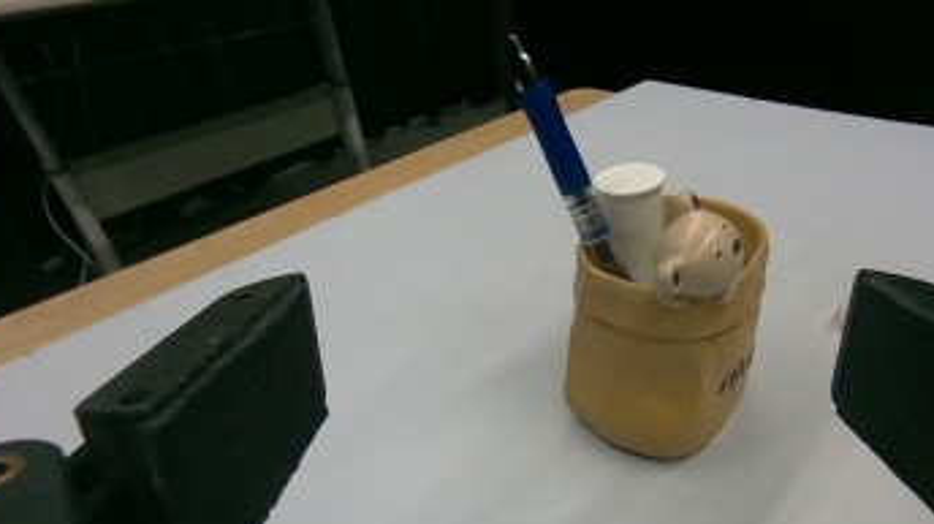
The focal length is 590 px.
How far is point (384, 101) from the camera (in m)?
2.354
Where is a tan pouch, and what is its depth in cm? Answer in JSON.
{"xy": [658, 359], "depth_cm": 20.9}
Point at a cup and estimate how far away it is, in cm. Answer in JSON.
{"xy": [631, 183], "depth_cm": 21.7}
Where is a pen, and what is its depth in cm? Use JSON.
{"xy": [536, 90], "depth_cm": 19.1}
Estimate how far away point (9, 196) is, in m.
1.381
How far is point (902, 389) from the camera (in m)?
0.082
